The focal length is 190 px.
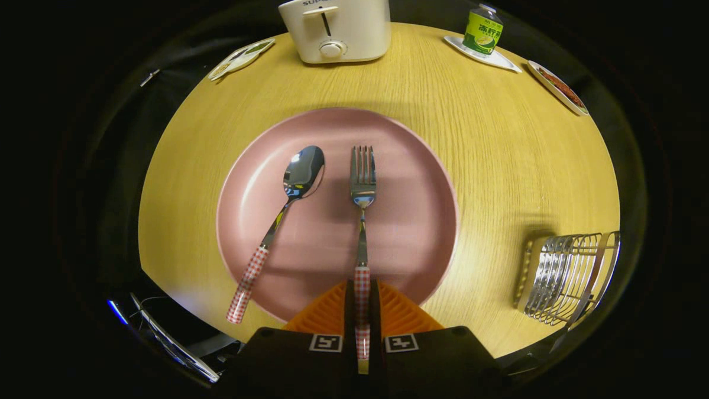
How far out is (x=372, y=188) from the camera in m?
0.156

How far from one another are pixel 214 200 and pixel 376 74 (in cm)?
26.6

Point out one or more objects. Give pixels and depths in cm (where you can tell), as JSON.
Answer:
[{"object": "white toaster", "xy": [336, 25]}, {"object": "spoon", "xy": [283, 211], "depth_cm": 16.1}, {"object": "pink plate", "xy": [413, 166], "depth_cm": 15.5}, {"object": "wire cutlery holder", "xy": [566, 275]}, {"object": "green can", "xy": [483, 29]}, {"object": "fork", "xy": [362, 190], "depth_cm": 15.6}]

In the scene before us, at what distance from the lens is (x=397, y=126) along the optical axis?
0.147m

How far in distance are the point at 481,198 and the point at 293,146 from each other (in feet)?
0.601

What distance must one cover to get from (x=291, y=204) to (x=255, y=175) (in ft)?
0.163

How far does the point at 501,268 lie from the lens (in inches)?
5.25

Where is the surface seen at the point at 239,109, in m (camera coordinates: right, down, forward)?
(-0.167, -0.151, 0.216)

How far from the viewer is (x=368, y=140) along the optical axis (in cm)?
16.6

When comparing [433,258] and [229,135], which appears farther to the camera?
[229,135]

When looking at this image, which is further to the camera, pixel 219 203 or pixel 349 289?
pixel 219 203

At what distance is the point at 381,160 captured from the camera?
0.163 metres

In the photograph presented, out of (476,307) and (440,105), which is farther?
(440,105)

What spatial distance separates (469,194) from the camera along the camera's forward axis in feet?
0.506

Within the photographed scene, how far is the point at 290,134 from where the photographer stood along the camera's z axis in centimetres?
16.7

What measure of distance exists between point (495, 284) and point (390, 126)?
19.3cm

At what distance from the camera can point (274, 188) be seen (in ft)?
0.553

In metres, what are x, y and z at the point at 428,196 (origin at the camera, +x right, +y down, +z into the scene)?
(0.059, -0.003, 0.148)
